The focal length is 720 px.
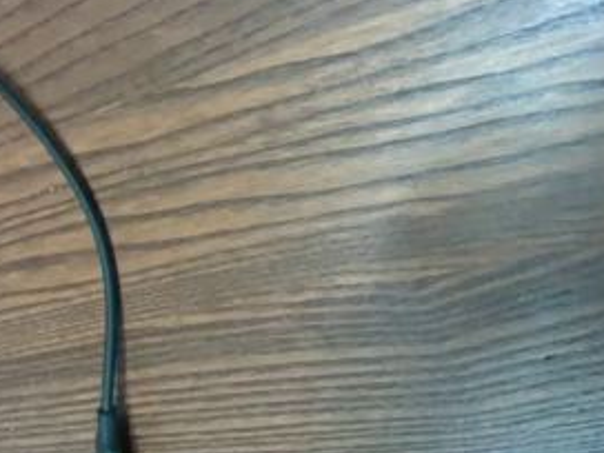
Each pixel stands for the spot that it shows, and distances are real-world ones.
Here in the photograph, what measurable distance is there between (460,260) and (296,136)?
0.059 metres

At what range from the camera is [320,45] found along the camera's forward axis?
20.3 cm

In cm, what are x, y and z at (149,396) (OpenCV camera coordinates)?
(-5.2, 5.9, 25.3)

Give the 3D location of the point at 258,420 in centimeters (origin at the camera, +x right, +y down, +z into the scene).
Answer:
(-1.4, 6.4, 23.7)

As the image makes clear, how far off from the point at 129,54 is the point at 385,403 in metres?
0.132

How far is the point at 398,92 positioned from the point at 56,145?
118 millimetres

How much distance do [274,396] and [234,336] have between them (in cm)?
2.3

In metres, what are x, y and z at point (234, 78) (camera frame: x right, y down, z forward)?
(-0.019, -0.043, 0.216)

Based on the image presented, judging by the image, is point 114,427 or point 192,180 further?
point 114,427

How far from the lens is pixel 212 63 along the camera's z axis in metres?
0.218

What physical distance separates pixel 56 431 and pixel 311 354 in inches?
4.53

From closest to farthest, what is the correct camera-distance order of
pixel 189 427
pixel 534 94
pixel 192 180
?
pixel 534 94
pixel 192 180
pixel 189 427

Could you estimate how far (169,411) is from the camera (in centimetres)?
25.2

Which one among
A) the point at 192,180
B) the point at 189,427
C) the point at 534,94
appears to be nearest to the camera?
the point at 534,94

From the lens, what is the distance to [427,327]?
0.206 metres

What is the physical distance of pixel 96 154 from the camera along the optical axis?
0.241 m

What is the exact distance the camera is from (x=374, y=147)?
0.663ft

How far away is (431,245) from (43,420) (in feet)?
0.554

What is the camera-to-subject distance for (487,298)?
0.646ft

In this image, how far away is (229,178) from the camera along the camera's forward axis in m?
0.223

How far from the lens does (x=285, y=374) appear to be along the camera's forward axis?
0.229m

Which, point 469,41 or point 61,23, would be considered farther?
point 61,23

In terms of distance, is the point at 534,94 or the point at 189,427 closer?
the point at 534,94
